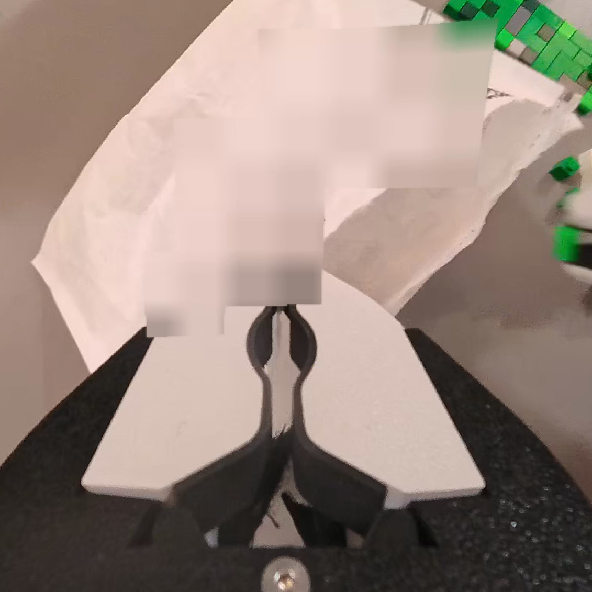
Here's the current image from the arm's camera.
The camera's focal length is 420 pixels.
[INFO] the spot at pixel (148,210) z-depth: 18 centimeters
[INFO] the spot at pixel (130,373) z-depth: 8 centimeters
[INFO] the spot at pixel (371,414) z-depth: 8 centimeters
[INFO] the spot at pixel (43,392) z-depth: 21 centimeters
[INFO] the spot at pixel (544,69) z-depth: 23 centimeters
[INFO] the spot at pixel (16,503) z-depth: 6 centimeters
